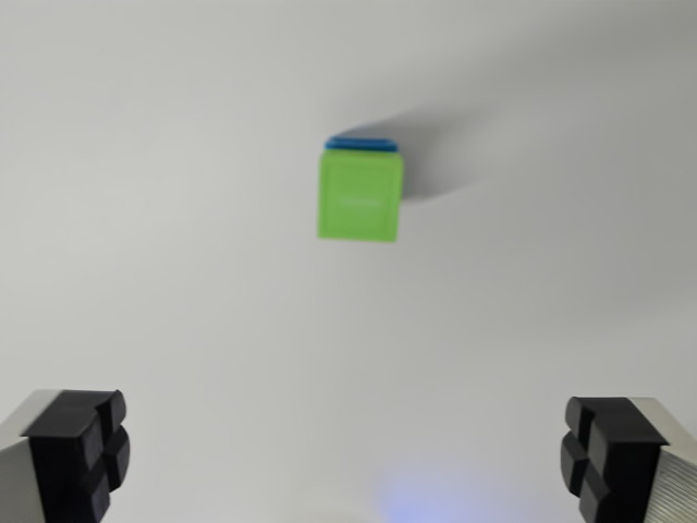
Operator: Depth reading at pixel (489, 26)? No need to be exact. Tell me briefly.
Robot: Maybe 17 inches.
Operator: Pixel (616, 70) — depth? No need to be exact. Tell me briefly.
Robot: The depth is 17 inches.
Operator: Could you check if pixel (417, 162) is closer to the camera than 30 inches?
Robot: yes
Operator: which of pixel (677, 146) and pixel (478, 454) does the camera see from farther away
Tell me briefly.
Robot: It would be pixel (478, 454).
Operator: How far is pixel (639, 245) from pixel (417, 162)? No need to be exact. Tell me briefly.
Robot: Estimated: 8 inches.
Operator: Checking: how far is pixel (639, 245) from my camera right now? No need to be exact. Tell me briefly.
Robot: 18 inches.
Operator: How far is pixel (100, 167) from me, looking through this camera? No need to be exact. Tell me briefly.
Robot: I'd say 18 inches.
